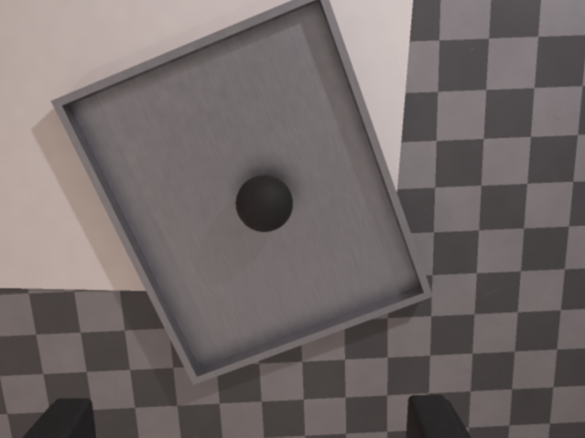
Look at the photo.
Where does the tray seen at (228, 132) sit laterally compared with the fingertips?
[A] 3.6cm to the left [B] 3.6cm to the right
A

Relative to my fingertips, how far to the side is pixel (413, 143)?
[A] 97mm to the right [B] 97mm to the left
A

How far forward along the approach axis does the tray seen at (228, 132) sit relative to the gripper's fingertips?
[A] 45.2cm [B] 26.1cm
B

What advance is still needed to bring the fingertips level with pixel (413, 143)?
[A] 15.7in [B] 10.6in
B

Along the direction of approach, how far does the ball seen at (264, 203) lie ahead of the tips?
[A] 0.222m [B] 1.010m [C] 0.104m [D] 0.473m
A

